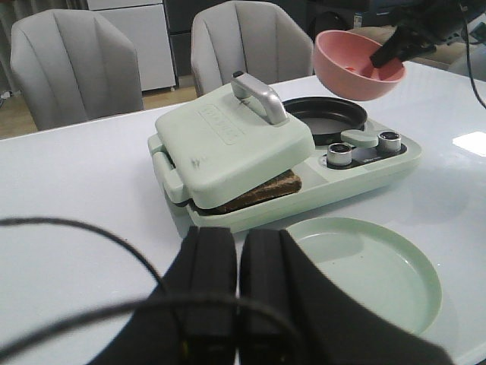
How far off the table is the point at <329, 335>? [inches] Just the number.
10.4
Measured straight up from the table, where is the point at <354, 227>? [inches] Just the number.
0.6
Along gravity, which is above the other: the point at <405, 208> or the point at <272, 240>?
point at <272, 240>
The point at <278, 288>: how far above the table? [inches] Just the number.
10.0
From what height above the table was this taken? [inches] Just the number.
12.8
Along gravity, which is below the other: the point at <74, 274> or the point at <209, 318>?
point at <74, 274>
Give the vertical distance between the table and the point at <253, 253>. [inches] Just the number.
10.0
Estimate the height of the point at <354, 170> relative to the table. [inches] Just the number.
2.4
